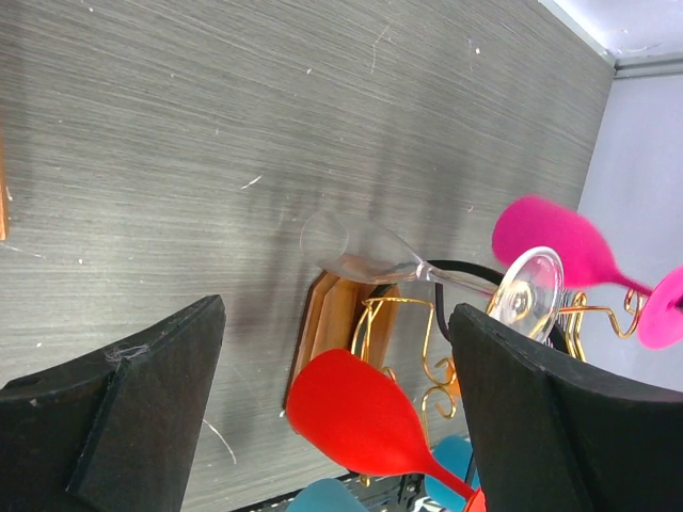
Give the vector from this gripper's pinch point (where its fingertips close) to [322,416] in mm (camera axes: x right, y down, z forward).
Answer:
(-12, 106, 172)

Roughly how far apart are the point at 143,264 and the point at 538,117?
608mm

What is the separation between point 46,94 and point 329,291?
1.000 feet

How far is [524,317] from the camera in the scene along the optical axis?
0.252m

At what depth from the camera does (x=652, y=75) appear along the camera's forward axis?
0.759 metres

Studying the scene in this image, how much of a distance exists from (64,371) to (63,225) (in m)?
0.294

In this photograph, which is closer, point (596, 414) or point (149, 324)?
point (596, 414)

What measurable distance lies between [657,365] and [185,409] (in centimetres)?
88.2

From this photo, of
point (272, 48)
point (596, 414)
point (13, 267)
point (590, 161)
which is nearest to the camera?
point (596, 414)

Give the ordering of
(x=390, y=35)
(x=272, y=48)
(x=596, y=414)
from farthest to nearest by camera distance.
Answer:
(x=390, y=35) → (x=272, y=48) → (x=596, y=414)

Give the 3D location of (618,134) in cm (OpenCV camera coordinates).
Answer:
(53.5, -23.8, 79.8)

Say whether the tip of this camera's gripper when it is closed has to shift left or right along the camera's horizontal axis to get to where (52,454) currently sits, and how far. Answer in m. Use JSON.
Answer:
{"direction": "left", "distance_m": 0.040}

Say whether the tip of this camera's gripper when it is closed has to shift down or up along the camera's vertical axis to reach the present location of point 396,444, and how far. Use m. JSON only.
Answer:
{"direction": "down", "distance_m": 0.117}

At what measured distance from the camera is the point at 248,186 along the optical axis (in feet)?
1.313

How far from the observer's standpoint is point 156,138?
0.343m

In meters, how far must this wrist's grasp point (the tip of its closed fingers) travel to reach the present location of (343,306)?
0.337

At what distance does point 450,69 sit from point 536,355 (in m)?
0.507

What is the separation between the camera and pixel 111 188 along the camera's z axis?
33.2 centimetres

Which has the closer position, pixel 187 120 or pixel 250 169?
pixel 187 120

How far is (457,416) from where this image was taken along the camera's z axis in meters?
0.717

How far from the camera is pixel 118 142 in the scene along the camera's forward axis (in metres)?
0.328

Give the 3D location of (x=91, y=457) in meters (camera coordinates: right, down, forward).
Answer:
(-0.042, 0.034, 0.069)

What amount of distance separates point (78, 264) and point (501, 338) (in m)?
0.338

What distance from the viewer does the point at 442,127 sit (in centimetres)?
53.4

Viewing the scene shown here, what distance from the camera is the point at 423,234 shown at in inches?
22.02

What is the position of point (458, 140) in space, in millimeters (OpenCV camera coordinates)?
(156, -158, 557)

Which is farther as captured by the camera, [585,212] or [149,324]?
[585,212]
